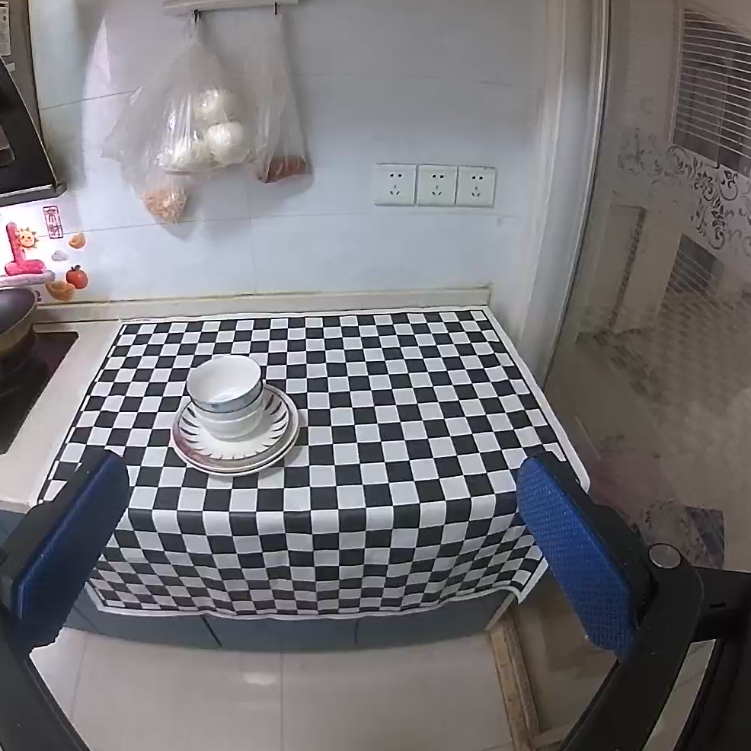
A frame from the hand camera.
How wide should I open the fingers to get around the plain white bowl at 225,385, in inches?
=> Roughly 5.1 in
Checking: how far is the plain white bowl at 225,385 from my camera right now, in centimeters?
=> Roughly 77.3 cm
